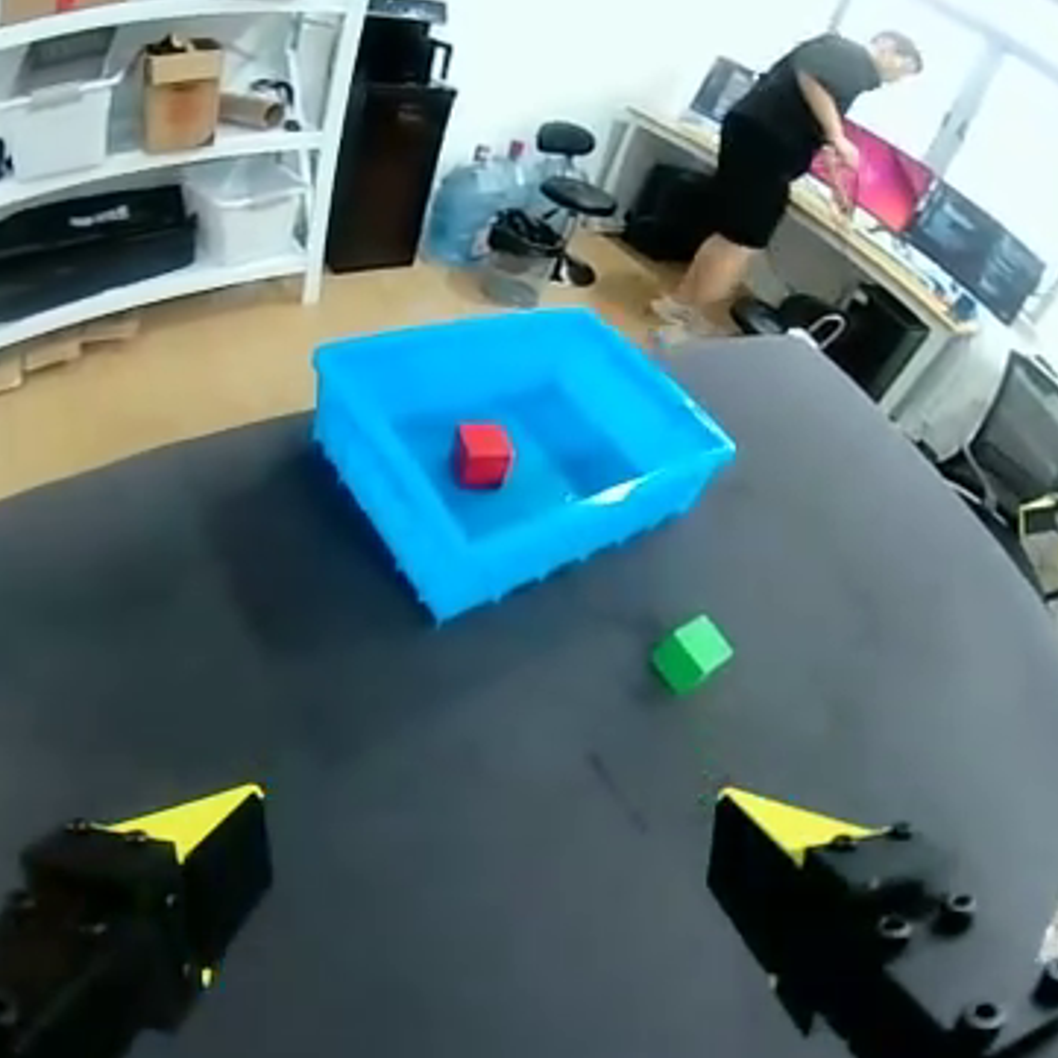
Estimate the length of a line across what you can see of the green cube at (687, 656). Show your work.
True size ~ 4.4 cm
Edges: (663, 681), (717, 627)
Apparent size = sqrt((717 - 663)**2 + (681 - 627)**2) = 76 px
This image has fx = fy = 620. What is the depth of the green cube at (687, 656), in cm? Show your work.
Distance from the camera = focal length * true size / apparent size = 620 * 4.4 / 76 = 35.9 cm
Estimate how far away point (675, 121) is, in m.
2.084
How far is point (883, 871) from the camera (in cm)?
6.2
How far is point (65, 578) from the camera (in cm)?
28.3
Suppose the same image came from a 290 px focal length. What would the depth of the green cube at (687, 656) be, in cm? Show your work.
Distance from the camera = focal length * true size / apparent size = 290 * 4.4 / 76 = 16.8 cm
